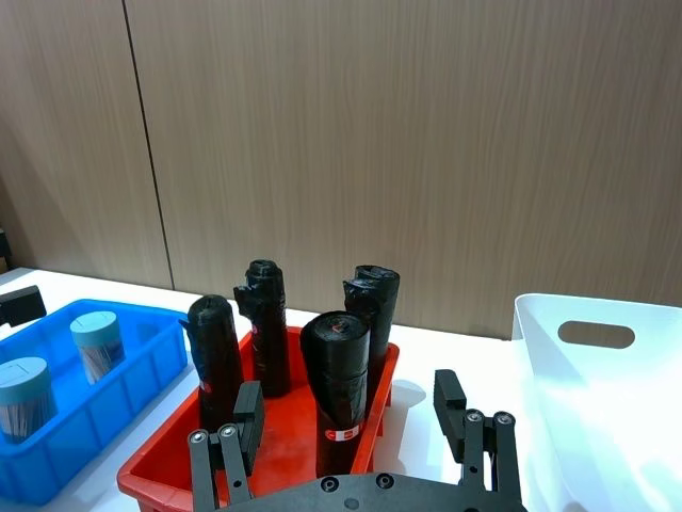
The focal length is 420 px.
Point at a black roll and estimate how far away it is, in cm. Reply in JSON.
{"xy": [261, 299], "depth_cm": 44.2}
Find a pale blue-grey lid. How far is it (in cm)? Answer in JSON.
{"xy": [25, 378], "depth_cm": 40.0}
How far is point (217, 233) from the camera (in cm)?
69.4
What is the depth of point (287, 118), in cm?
58.9
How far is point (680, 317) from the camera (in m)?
0.442
